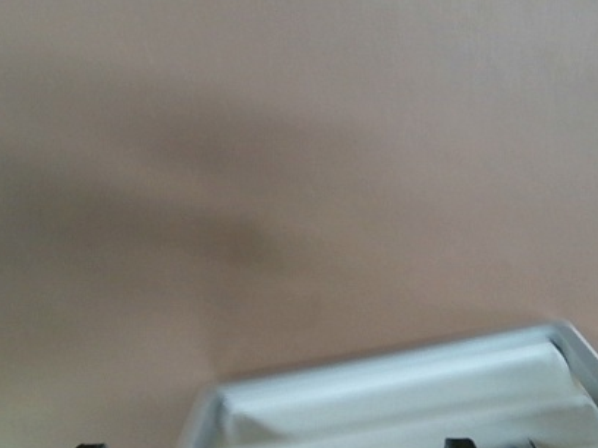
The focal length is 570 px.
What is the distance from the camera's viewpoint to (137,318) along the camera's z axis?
0.45m

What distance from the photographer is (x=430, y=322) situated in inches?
16.66

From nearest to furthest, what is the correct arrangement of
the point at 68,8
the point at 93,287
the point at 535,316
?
the point at 68,8
the point at 535,316
the point at 93,287

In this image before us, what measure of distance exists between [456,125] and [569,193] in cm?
9.2

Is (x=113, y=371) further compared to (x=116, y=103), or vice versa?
(x=113, y=371)

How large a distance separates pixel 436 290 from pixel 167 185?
20.9 cm

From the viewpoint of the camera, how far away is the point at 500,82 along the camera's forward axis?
1.200 ft

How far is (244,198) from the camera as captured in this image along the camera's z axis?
407 millimetres

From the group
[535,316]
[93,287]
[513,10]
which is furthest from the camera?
[93,287]

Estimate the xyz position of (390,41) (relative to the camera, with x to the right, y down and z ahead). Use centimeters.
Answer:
(5.9, -11.7, 36.5)

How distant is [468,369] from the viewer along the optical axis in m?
0.40

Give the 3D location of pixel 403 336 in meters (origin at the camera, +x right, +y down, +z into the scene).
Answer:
(0.080, 0.085, 0.429)

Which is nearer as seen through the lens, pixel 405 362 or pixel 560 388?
pixel 560 388

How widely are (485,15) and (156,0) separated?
0.21 metres

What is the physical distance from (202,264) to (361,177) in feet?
0.44

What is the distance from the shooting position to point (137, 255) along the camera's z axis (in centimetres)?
42.9

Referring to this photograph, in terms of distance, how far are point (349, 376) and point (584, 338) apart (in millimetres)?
177

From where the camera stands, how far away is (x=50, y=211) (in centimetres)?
42.5

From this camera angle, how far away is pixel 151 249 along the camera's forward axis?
42.7 cm

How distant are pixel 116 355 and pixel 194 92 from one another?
22.1 cm

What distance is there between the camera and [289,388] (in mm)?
429

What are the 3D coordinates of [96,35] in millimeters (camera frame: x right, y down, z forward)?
(-134, -125, 382)

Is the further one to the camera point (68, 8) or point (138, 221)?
point (138, 221)
